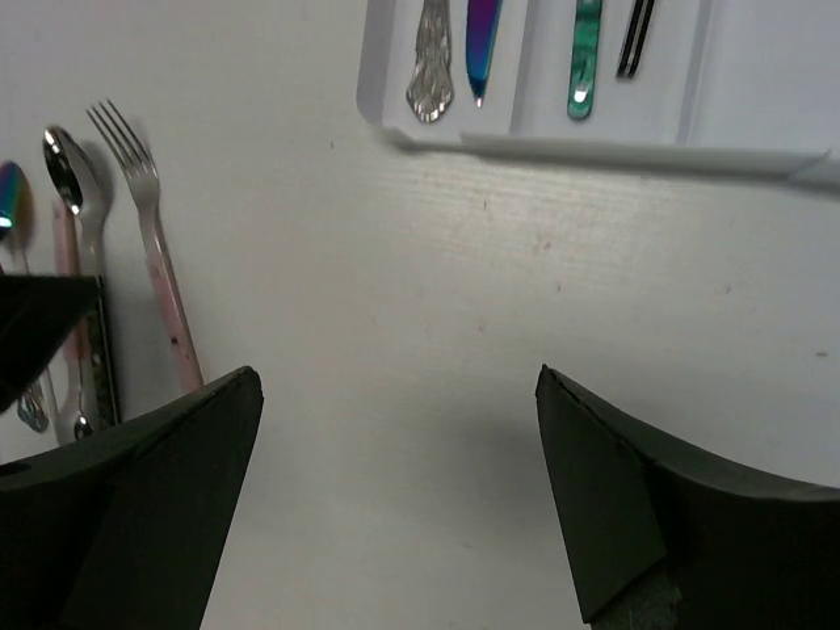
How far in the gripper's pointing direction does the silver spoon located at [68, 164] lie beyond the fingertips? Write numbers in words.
twenty-one centimetres
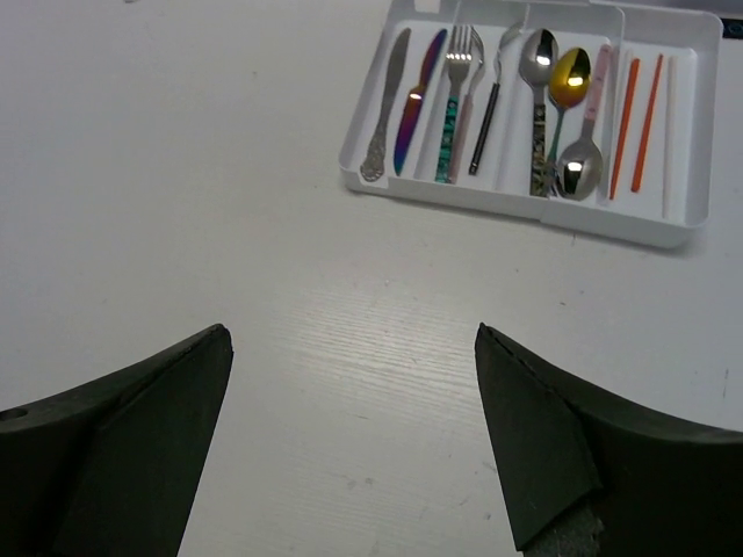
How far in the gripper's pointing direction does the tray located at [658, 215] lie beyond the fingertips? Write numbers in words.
twenty-five centimetres
